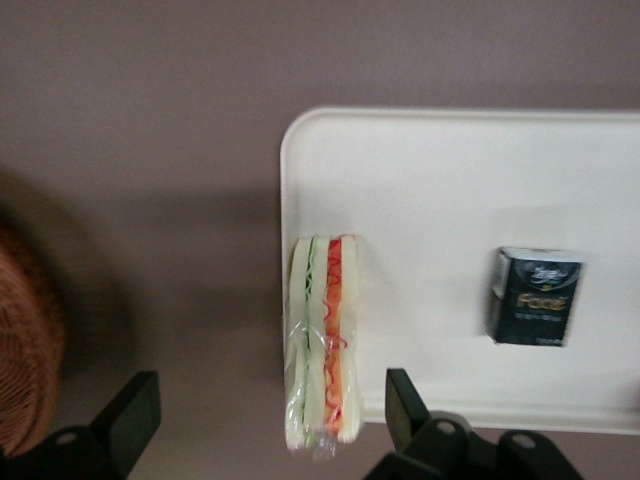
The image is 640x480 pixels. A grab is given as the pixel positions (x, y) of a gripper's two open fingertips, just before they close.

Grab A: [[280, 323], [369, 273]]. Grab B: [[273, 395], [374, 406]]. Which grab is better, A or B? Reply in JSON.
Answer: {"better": "B", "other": "slips"}

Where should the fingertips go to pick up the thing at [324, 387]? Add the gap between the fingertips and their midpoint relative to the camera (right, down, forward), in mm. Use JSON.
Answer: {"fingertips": [[272, 410], [373, 364]], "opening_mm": 81, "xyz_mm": [-1, 99, 268]}

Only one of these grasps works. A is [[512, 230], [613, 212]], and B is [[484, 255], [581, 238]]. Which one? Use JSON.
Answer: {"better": "B", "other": "misses"}

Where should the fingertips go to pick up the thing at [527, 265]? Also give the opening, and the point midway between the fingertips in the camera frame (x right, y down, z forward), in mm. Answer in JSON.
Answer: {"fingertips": [[472, 304], [577, 297]], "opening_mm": 82, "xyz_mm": [162, 45, 309]}

